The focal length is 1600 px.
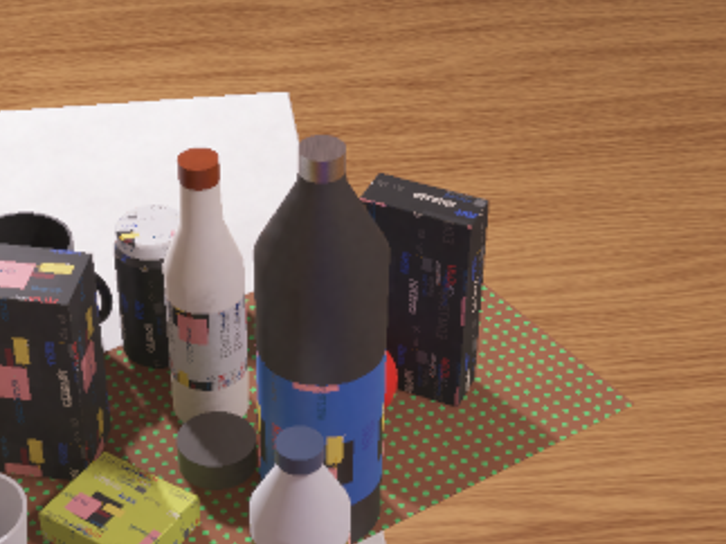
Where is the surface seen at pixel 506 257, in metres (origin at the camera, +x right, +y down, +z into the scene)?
(0.227, -0.023, 2.558)

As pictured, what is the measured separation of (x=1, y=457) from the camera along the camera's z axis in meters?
1.177

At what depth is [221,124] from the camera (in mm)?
1582

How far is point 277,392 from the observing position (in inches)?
41.62

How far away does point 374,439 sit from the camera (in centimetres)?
109.7

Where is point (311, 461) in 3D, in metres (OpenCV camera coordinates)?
(-0.031, 0.114, 0.956)

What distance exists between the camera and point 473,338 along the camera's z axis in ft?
4.078

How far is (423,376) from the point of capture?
4.107ft

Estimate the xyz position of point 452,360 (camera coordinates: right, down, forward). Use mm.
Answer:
(68, 68, 1230)

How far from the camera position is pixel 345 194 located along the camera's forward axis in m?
0.991

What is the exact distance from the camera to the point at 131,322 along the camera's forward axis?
1.256m

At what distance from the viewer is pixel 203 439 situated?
1187 millimetres
